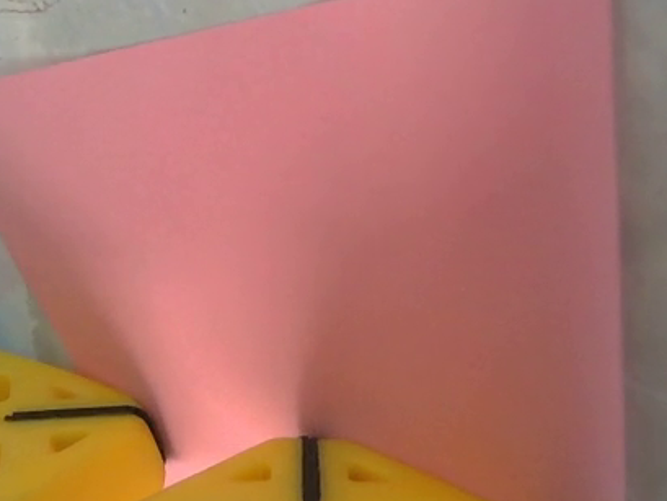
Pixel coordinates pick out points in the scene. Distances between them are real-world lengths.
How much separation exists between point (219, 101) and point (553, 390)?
49 millimetres

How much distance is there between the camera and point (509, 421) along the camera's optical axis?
0.074m

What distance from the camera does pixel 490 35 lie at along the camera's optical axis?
0.057m

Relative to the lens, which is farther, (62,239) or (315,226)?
(62,239)

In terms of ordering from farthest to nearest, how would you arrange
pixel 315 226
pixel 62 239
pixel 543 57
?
pixel 62 239, pixel 315 226, pixel 543 57

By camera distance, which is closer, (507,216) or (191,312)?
(507,216)

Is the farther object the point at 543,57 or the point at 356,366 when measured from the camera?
the point at 356,366

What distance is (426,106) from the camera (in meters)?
0.062

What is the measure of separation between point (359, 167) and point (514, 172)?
1.6 cm

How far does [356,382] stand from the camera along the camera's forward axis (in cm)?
8.3

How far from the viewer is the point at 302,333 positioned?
3.32 inches

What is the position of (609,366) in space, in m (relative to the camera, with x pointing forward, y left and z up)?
(0.065, -0.027, -0.011)

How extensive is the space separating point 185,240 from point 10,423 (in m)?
0.044

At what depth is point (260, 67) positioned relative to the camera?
0.229 feet

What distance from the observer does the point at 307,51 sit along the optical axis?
66 mm

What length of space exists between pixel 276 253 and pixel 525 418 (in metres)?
0.035

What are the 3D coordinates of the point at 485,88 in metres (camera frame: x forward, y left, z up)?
(0.059, -0.014, 0.015)

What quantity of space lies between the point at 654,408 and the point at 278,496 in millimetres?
41

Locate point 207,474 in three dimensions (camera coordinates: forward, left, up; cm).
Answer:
(7.9, 1.5, -2.7)

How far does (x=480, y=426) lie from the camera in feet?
0.251

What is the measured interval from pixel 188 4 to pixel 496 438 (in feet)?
0.200

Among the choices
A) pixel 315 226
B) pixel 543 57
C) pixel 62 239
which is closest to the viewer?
pixel 543 57

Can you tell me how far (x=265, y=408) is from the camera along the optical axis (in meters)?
0.095
